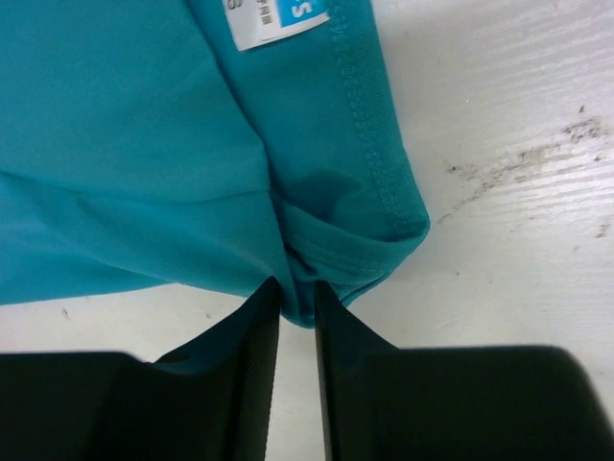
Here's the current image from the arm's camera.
Q: Q: distance between the spot at pixel (166, 340) and the spot at pixel (137, 206)?
a: 47 mm
b: 196 mm
c: 96 mm
d: 23 mm
A: c: 96 mm
Q: Q: distance between the spot at pixel (87, 49) and the spot at pixel (480, 137)?
a: 132 mm
b: 260 mm
c: 514 mm
d: 67 mm
A: a: 132 mm
Q: Q: distance between the spot at pixel (578, 206) and the spot at pixel (420, 307)?
a: 31 mm
b: 65 mm
c: 139 mm
A: b: 65 mm
Q: Determine whether the spot at pixel (137, 206) or the spot at pixel (166, 340) is closer to the camera.
a: the spot at pixel (166, 340)
b: the spot at pixel (137, 206)
A: b: the spot at pixel (137, 206)
Q: Depth of the spot at pixel (420, 307) from the viewer?
a: 75 mm
b: 149 mm
A: b: 149 mm
Q: Tell me how far into the scene the spot at pixel (87, 49) sits, measured from the camera.
a: 125 mm
b: 61 mm
A: a: 125 mm
